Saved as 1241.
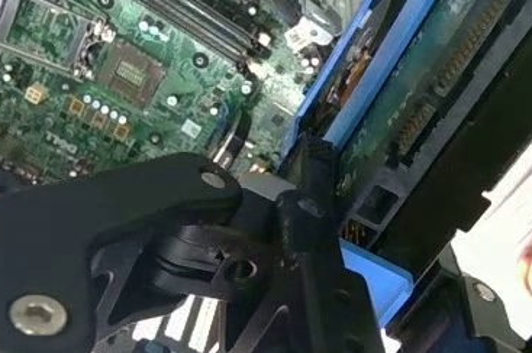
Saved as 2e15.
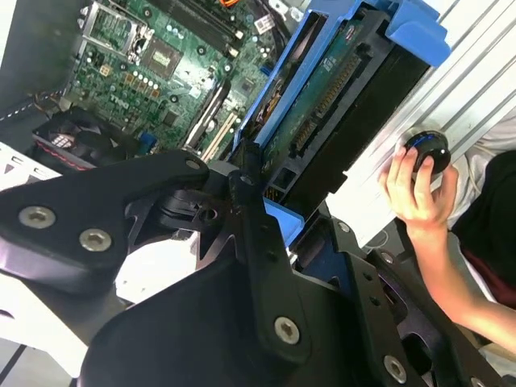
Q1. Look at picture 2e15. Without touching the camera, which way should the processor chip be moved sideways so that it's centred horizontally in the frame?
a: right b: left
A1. a: right

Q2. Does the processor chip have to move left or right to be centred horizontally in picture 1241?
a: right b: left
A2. a: right

